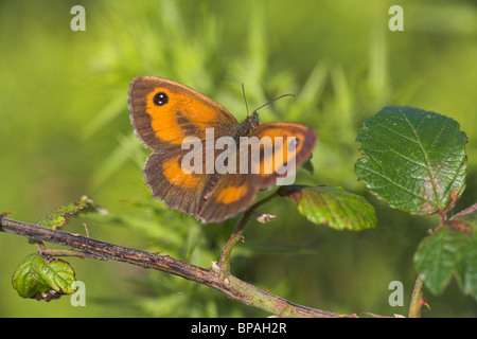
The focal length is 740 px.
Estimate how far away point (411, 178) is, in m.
0.129
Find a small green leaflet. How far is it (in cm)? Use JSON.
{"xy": [412, 159], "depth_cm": 13.0}
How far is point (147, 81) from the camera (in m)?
0.167
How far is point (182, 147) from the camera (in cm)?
16.4
